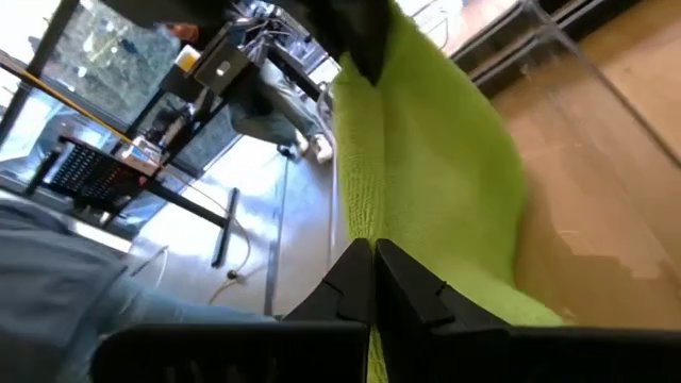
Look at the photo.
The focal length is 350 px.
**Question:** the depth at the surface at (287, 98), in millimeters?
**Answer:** 2069 millimeters

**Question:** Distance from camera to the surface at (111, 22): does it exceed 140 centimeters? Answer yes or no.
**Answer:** Yes

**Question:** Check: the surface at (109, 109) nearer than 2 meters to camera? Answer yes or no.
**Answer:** No

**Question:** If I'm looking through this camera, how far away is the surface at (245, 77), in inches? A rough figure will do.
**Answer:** 56 inches

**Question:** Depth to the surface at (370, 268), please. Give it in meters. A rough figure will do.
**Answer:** 0.08 meters

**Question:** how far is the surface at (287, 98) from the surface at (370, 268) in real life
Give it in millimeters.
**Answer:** 2103 millimeters

